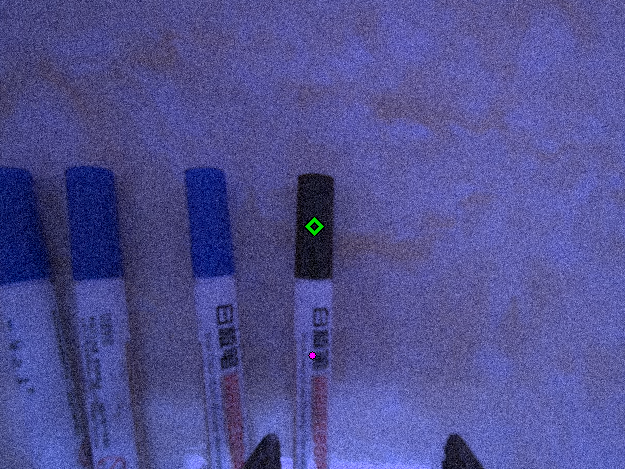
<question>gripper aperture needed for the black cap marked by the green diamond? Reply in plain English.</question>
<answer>The black cap marked by the green diamond: about 1.3 cm.</answer>
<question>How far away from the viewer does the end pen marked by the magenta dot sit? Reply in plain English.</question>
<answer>Maybe 12.3 cm.</answer>
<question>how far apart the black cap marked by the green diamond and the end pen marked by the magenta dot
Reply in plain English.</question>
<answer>approx 4.3 cm</answer>
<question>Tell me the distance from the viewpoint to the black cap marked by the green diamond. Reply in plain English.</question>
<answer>That's 12.1 cm.</answer>
